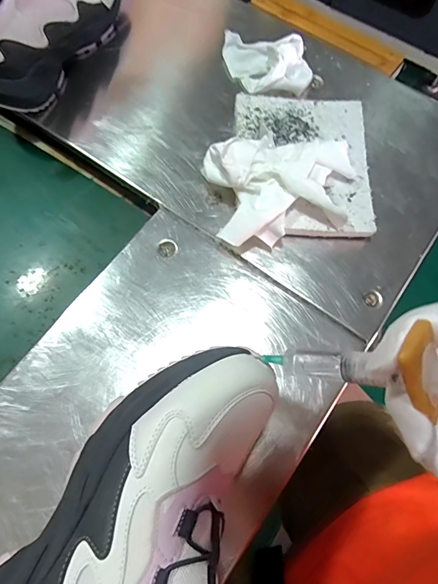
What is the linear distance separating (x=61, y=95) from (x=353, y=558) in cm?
54.8

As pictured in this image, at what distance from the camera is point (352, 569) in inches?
13.28

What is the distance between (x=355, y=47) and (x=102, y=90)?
0.62 m

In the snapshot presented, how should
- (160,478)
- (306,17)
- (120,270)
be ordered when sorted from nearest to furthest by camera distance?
(160,478)
(120,270)
(306,17)

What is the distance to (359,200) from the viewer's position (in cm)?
38.2

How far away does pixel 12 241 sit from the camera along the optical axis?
0.42 metres

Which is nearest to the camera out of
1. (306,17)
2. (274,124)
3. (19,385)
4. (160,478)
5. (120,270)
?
(160,478)

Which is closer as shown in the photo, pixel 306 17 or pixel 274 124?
pixel 274 124

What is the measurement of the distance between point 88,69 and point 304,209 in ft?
1.05

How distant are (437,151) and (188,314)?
323mm

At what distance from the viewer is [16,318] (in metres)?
0.38

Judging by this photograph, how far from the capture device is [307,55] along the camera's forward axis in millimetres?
464

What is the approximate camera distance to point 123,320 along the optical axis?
351 millimetres

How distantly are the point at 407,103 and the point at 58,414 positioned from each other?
482 mm

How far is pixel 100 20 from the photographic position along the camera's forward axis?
45.6cm

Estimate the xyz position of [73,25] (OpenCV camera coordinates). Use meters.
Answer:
(-0.158, -0.289, 0.431)

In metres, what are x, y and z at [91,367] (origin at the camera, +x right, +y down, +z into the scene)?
(-0.108, 0.064, 0.338)

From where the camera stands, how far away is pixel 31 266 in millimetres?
405

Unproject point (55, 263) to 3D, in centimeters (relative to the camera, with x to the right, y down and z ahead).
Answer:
(-16.8, -2.9, 40.9)

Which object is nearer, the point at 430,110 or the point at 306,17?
the point at 430,110

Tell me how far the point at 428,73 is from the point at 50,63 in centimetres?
145.9

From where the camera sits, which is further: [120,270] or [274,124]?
[274,124]

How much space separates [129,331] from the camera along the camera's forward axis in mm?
348
